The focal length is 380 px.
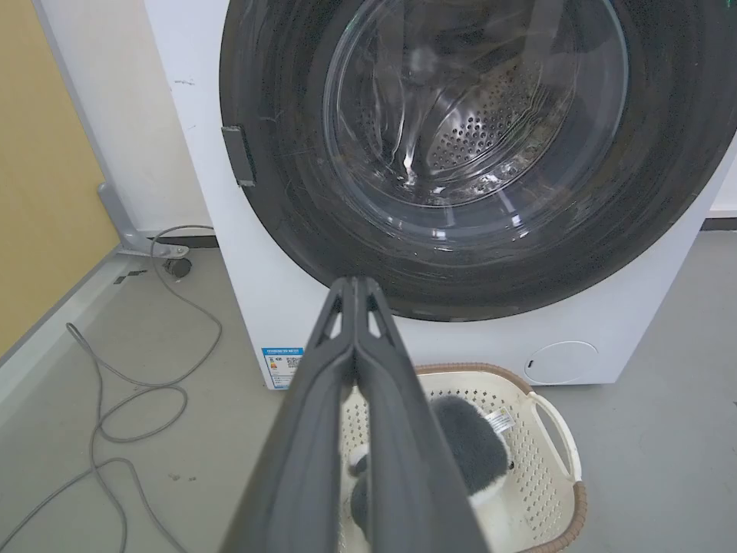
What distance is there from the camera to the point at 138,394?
73.0 centimetres

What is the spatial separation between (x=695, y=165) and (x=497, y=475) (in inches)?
16.16

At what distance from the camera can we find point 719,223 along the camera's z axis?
1.012 m

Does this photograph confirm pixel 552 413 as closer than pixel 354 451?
Yes

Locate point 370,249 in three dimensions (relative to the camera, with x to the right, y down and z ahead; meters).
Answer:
(0.002, -0.033, 0.460)

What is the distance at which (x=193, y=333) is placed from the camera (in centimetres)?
85.5

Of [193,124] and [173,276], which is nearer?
[193,124]

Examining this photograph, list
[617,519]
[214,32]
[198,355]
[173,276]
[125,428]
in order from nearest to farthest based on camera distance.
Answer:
[214,32]
[617,519]
[125,428]
[198,355]
[173,276]

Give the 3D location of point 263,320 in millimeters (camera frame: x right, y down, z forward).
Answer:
(-158, 67, 565)

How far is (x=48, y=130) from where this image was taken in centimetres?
79.2

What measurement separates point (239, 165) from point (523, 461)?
0.506 meters

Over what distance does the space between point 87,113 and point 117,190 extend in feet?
0.672

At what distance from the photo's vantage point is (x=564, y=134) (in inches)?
16.48

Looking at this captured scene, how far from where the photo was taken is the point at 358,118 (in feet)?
1.342

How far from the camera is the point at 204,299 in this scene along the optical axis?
94.6 cm

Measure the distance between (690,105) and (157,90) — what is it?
0.999 metres

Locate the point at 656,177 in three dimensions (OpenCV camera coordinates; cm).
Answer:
(29.3, -10.1, 37.4)

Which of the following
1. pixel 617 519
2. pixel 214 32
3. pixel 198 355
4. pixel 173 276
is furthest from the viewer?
pixel 173 276

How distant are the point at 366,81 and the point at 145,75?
0.744m

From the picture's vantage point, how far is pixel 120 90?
33.86 inches

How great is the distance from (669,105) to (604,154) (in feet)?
0.234

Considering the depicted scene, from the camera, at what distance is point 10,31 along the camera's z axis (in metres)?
0.685

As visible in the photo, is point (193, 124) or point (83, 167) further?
point (83, 167)
